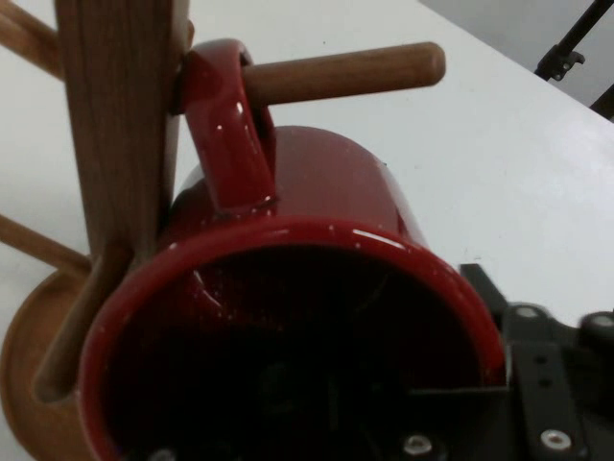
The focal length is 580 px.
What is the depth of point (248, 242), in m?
0.119
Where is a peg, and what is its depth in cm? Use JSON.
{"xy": [355, 70], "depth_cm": 12.2}
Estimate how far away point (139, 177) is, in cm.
15.9
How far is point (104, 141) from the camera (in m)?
0.149
